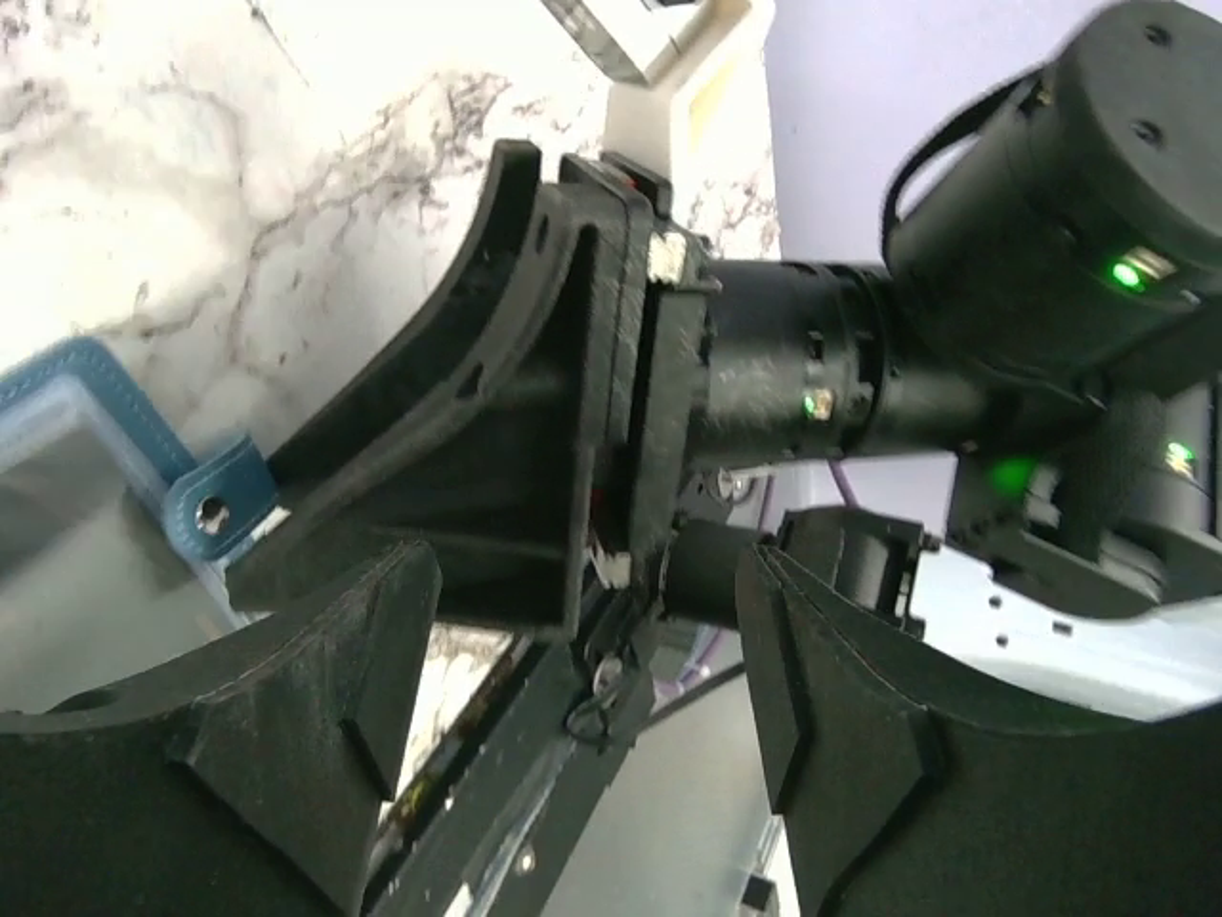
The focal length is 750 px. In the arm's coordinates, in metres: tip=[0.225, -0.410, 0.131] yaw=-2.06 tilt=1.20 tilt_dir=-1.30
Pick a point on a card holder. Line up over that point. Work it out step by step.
Card holder: at (121, 530)
Spot straight below the gripper: (434, 537)
Error right in the picture ≈ -0.026 m
Error up in the picture ≈ -0.002 m
Picture right, in the arm's axes = (cos(yaw), sin(yaw)) = (cos(-2.06), sin(-2.06)) = (-0.470, -0.883)
Picture up, in the arm's axes = (-sin(yaw), cos(yaw)) = (0.883, -0.470)
Move = error right · picture right + error up · picture up = -0.026 · (-0.470, -0.883) + (-0.002) · (0.883, -0.470) = (0.010, 0.024) m
Target = tip + move = (0.225, -0.410) + (0.010, 0.024) = (0.235, -0.386) m
Distance to move = √(0.010² + 0.024²) = 0.026 m
Lined up before moving (within 0.02 m)? 0.026 ≥ 0.02, so no
